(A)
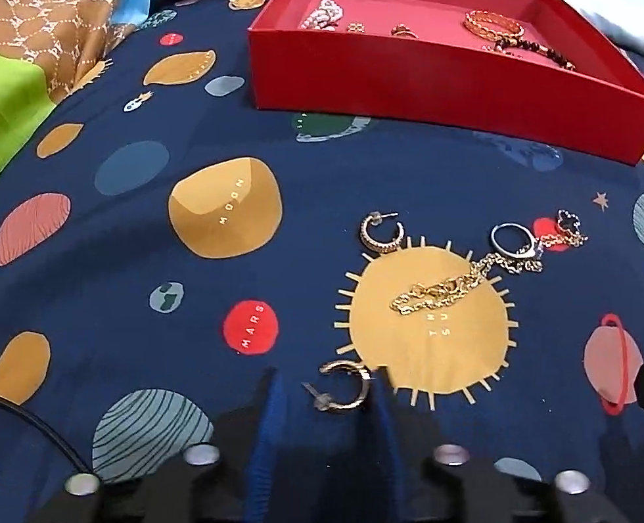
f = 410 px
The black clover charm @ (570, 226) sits 16.7cm from the camera.
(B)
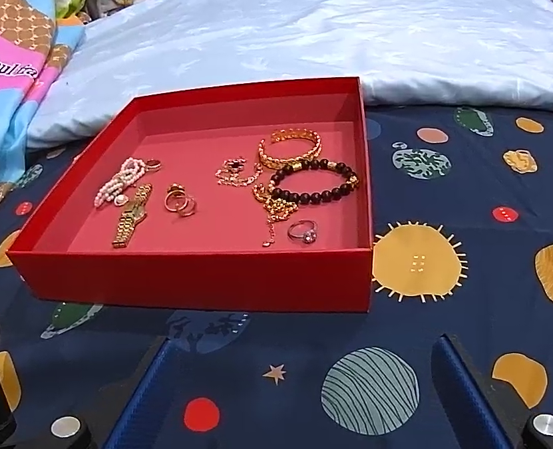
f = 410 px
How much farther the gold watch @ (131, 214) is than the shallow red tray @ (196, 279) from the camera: 9.6cm.
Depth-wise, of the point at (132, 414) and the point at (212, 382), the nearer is the point at (132, 414).
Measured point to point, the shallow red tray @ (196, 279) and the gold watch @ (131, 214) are 12.6cm apart.
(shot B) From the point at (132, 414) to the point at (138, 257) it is 15.2cm.
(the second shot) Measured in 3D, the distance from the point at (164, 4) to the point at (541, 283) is 98.1cm.
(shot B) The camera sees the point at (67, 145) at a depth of 47.7cm.
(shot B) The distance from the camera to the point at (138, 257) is 21.8cm.
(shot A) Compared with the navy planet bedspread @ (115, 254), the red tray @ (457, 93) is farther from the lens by 3.3cm.
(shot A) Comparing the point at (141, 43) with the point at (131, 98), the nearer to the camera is the point at (131, 98).
